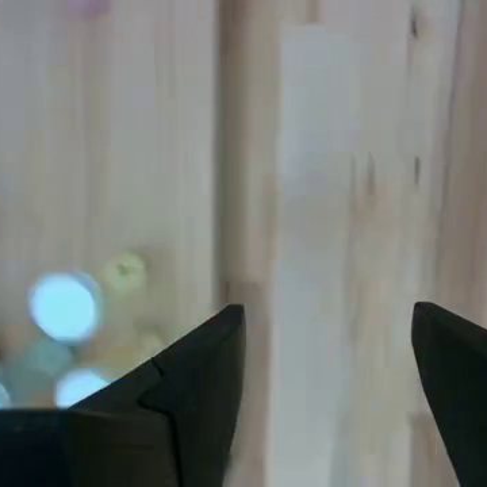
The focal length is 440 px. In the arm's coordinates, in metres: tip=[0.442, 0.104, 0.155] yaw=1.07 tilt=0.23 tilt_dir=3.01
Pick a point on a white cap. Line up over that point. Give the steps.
White cap: at (65, 299)
Spot straight below the gripper: (328, 244)
Gap right in the image ~ -0.101 m
Gap up in the image ~ -0.007 m
Image right, in the arm's axes = (cos(yaw), sin(yaw)) = (cos(1.07), sin(1.07)) = (0.480, 0.877)
Image up, in the arm's axes = (-sin(yaw), cos(yaw)) = (-0.877, 0.480)
Move = gap right * image right + gap up * image up = -0.101 * (0.480, 0.877) + (-0.007) * (-0.877, 0.480) = (-0.042, -0.092) m
Target = tip + move = (0.442, 0.104) + (-0.042, -0.092) = (0.400, 0.012) m
Length of the move = sqrt((-0.042)**2 + (-0.092)**2) = 0.101 m
Lined up to begin with (within 0.02 m)? 0.101 >= 0.02, so no
